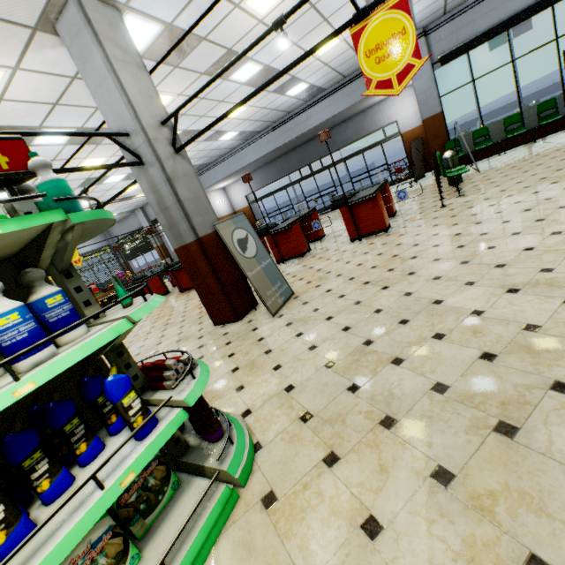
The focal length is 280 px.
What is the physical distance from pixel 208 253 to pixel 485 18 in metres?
12.2

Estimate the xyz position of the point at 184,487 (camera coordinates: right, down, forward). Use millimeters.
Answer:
(-647, 1349, 1856)

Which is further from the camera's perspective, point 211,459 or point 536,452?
point 211,459

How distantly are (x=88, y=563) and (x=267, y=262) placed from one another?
12.9ft

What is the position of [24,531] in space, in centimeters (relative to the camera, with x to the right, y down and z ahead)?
(-104, 100, 114)

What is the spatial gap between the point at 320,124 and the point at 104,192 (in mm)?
10157

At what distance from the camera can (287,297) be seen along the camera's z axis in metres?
4.91

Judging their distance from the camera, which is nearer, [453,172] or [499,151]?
[453,172]

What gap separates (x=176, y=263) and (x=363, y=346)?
9.02 meters

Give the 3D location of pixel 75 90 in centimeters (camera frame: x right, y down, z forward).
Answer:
(-398, -370, 544)

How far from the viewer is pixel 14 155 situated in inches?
64.4

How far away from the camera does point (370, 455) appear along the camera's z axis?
1.70 metres

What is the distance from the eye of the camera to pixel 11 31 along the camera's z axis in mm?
3795

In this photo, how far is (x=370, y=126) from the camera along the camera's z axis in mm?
14406

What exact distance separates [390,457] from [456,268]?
104 inches

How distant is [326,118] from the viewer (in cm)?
1242

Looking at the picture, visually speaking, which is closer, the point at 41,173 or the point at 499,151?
the point at 41,173

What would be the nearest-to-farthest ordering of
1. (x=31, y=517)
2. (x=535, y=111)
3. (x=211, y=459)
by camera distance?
(x=31, y=517), (x=211, y=459), (x=535, y=111)

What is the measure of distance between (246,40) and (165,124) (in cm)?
356

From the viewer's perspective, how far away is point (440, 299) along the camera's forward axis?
2971 millimetres

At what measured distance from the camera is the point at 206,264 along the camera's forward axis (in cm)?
467

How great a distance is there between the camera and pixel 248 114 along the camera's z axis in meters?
10.8

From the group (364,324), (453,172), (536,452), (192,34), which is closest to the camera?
(536,452)
